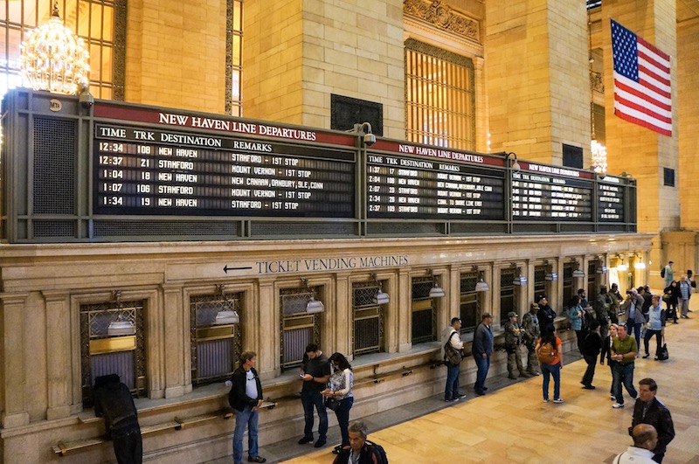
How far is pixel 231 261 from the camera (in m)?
7.22

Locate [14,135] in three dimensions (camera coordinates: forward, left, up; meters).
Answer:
(5.70, 3.63, 1.04)

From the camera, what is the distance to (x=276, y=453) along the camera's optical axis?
721 centimetres

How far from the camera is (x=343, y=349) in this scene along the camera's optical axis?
8.58m

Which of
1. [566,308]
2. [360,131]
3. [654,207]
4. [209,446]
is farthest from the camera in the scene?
[654,207]

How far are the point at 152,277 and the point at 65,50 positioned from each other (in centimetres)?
678

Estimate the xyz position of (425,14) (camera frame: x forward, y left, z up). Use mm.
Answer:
(22531, -3235, 9313)

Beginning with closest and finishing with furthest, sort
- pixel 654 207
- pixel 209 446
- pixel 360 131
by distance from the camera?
1. pixel 209 446
2. pixel 360 131
3. pixel 654 207

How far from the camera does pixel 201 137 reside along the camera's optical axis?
712 cm

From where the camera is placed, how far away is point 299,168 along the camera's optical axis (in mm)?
8141

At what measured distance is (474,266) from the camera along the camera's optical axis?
11.0m

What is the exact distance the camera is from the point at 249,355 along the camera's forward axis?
6.84m

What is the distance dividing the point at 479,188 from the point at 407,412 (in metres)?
5.10

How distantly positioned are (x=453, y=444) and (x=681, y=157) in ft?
89.4

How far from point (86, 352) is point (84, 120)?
9.04 ft

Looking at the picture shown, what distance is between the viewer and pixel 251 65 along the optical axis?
11.2 m

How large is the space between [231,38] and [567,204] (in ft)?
40.0

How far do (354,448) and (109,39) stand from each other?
1500 centimetres

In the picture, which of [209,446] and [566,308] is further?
[566,308]

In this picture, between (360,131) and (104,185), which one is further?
(360,131)

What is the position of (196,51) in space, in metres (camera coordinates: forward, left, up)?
(16.50, 4.81, 5.67)

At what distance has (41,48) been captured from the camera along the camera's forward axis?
10719 millimetres

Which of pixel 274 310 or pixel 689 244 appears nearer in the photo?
pixel 274 310
